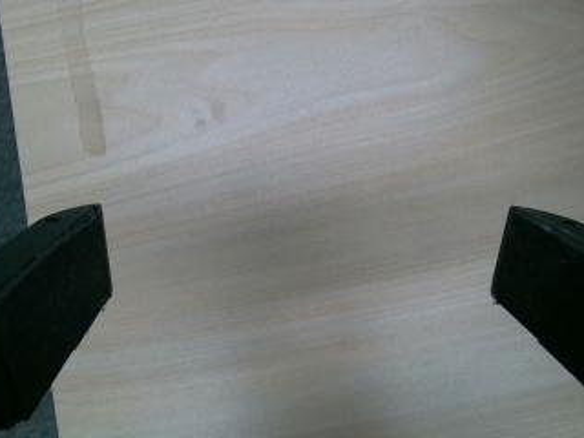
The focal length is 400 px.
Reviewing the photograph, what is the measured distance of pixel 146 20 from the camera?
0.160 m

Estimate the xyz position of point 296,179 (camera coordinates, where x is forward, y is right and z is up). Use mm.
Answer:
(155, 2, 15)

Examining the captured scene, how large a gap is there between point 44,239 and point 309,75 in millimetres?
120

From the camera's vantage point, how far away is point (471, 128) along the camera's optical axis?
6.21 inches

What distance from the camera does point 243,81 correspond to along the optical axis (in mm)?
158

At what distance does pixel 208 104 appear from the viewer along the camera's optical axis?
15.7 cm

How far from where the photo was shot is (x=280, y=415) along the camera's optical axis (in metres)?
0.146

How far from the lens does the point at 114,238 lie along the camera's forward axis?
0.497 ft

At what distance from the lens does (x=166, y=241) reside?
15.1cm

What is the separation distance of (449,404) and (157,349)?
11.1cm

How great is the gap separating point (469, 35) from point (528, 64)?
0.084ft

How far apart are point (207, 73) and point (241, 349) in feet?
0.360

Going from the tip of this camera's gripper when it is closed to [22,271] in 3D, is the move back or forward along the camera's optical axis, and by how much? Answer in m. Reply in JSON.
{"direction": "back", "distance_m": 0.052}

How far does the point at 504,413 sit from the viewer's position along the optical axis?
0.148 meters

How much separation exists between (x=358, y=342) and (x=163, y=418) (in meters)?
0.079

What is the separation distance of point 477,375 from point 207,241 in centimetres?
11.3

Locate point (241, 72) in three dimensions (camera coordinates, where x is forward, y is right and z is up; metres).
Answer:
(0.158, -0.020, 0.059)

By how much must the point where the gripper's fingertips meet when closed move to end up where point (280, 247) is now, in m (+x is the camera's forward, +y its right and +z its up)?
(0.039, -0.010, -0.004)

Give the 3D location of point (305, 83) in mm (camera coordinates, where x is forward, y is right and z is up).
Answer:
(159, 5, 55)

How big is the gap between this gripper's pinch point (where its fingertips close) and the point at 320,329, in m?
0.051

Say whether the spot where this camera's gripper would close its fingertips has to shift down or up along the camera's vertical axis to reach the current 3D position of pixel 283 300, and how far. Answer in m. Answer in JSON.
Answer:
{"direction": "down", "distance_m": 0.024}

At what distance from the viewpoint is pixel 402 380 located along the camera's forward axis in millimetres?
148
